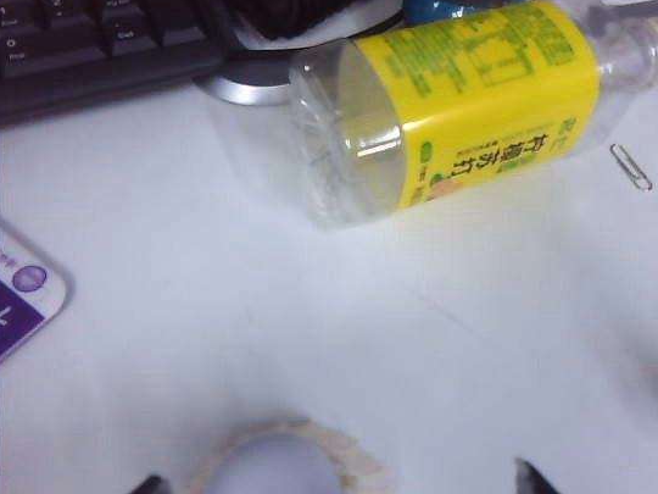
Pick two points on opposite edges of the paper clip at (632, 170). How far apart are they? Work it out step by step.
True size ≈ 2.8 cm
Endpoints: (611, 145), (649, 191)
Size in pixels = √((649 − 611)² + (191 − 145)²) = 60 px
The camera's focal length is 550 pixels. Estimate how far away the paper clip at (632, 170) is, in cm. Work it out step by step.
Depth = focal length × true size / size in pixels = 550 × 2.8 / 60 = 25.7 cm
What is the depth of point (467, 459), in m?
0.19
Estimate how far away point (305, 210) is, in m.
0.23
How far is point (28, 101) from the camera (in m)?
0.20
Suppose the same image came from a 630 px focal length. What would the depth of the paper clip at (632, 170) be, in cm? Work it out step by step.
Depth = focal length × true size / size in pixels = 630 × 2.8 / 60 = 29.4 cm
